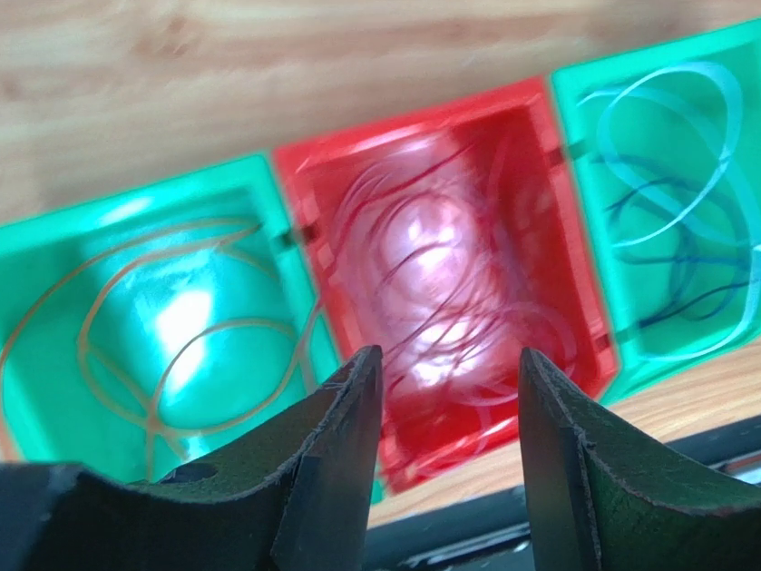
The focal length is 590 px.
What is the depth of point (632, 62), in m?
0.260
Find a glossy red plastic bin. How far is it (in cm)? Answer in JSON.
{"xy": [479, 141], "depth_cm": 32.2}
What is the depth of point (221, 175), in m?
0.222
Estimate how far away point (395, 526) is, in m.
0.356
